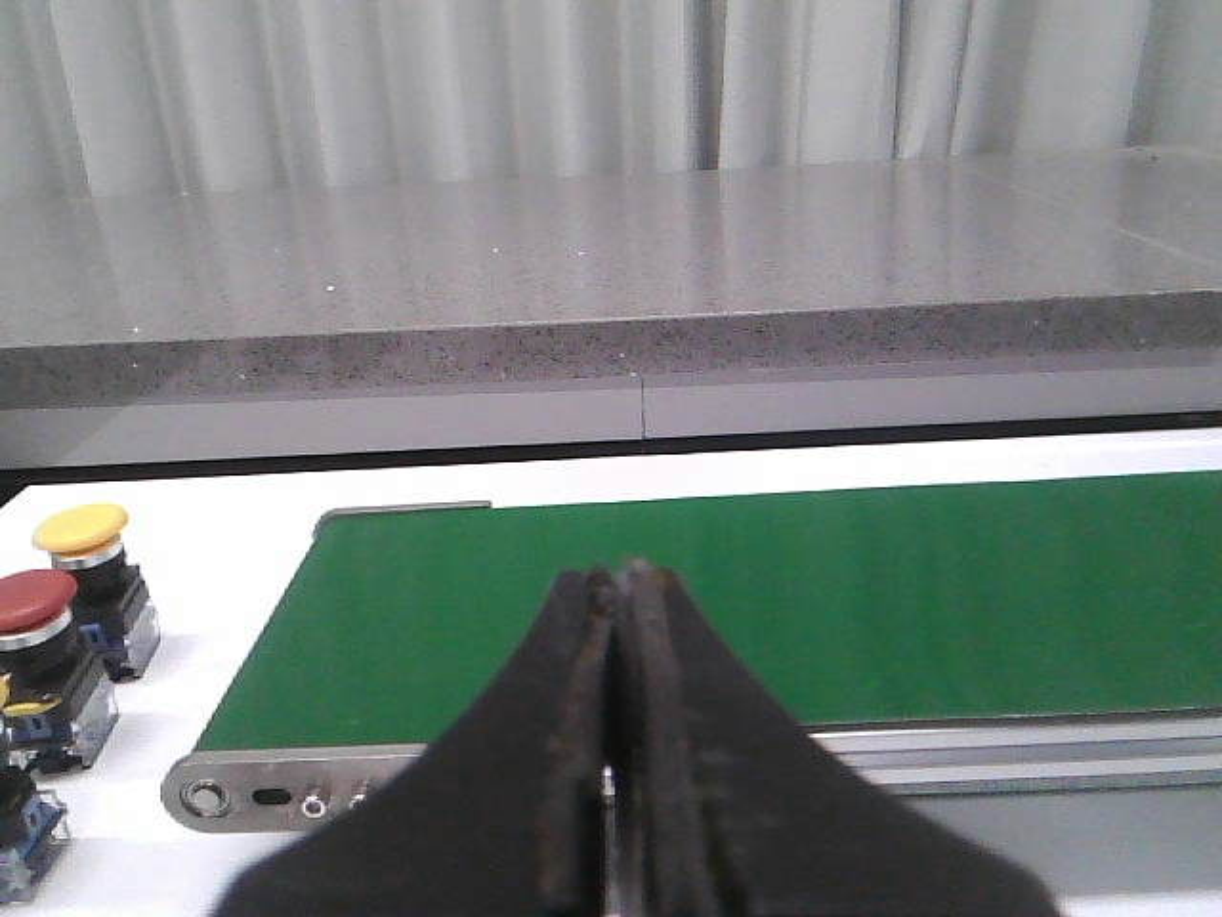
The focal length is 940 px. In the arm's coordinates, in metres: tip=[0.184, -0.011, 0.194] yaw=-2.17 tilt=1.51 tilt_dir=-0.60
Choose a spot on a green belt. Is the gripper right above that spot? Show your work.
Green belt: at (764, 591)
Where the gripper would land: below the picture
Offset right in the picture ≈ 0.060 m
Offset up in the picture ≈ 0.202 m
Picture right, in the arm's axes = (cos(yaw), sin(yaw)) = (cos(-2.17), sin(-2.17)) = (-0.564, -0.826)
Picture up, in the arm's axes = (-sin(yaw), cos(yaw)) = (0.826, -0.564)
Move = offset right × picture right + offset up × picture up = 0.060 × (-0.564, -0.826) + 0.202 × (0.826, -0.564) = (0.133, -0.163) m
Target = tip + move = (0.184, -0.011) + (0.133, -0.163) = (0.317, -0.174) m
Length of the move = √(0.133² + (-0.163)²) = 0.210 m
Lined up (within 0.02 m)? 0.210 ≥ 0.02, so no
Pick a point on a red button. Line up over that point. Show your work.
Red button: at (33, 604)
Where the gripper would land: below the picture
Offset right in the picture ≈ -0.215 m
Offset up in the picture ≈ 0.208 m
Picture right, in the arm's axes = (cos(yaw), sin(yaw)) = (cos(-2.17), sin(-2.17)) = (-0.564, -0.826)
Picture up, in the arm's axes = (-sin(yaw), cos(yaw)) = (0.826, -0.564)
Move = offset right × picture right + offset up × picture up = -0.215 × (-0.564, -0.826) + 0.208 × (0.826, -0.564) = (0.293, 0.060) m
Target = tip + move = (0.184, -0.011) + (0.293, 0.060) = (0.477, 0.049) m
Length of the move = √(0.293² + 0.060²) = 0.299 m
Lined up before the move (within 0.02 m)? 0.299 ≥ 0.02, so no
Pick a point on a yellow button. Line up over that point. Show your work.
Yellow button: at (83, 532)
Where the gripper would land: below the picture
Offset right in the picture ≈ -0.226 m
Offset up in the picture ≈ 0.265 m
Picture right, in the arm's axes = (cos(yaw), sin(yaw)) = (cos(-2.17), sin(-2.17)) = (-0.564, -0.826)
Picture up, in the arm's axes = (-sin(yaw), cos(yaw)) = (0.826, -0.564)
Move = offset right × picture right + offset up × picture up = -0.226 × (-0.564, -0.826) + 0.265 × (0.826, -0.564) = (0.346, 0.037) m
Target = tip + move = (0.184, -0.011) + (0.346, 0.037) = (0.530, 0.026) m
Length of the move = √(0.346² + 0.037²) = 0.348 m
Lined up before the move (within 0.02 m)? 0.348 ≥ 0.02, so no
